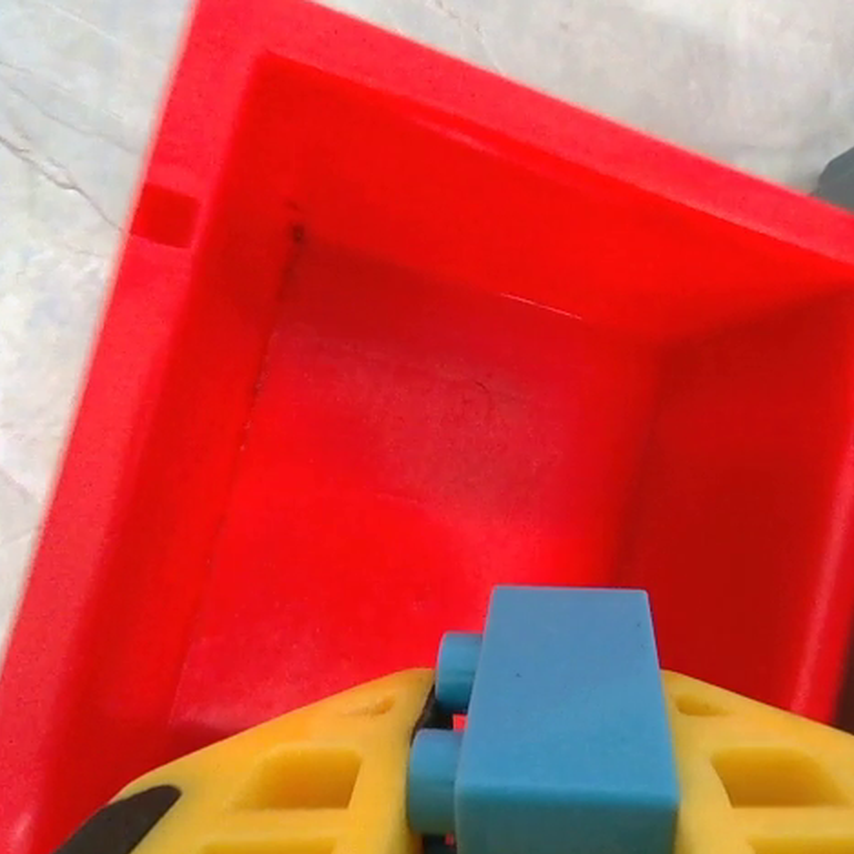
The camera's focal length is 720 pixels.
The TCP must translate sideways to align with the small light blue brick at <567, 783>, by 0.2 centimeters to the right.
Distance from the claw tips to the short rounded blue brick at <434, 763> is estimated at 3.0 centimeters.
